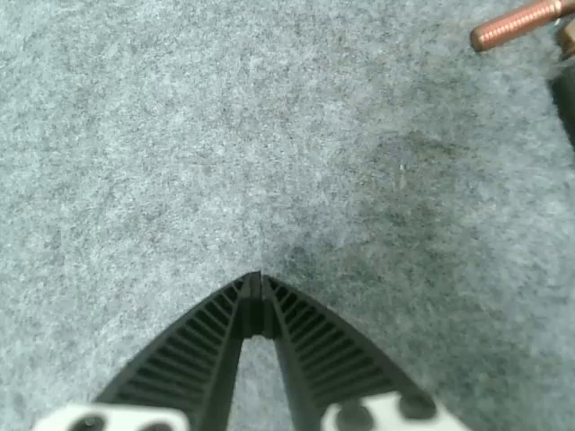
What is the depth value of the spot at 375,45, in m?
0.166
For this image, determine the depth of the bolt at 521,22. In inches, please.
5.9
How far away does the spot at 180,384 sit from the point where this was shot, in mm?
82
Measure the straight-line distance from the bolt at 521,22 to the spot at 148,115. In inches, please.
5.9
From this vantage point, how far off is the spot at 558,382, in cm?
13.2
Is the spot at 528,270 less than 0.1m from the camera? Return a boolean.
False
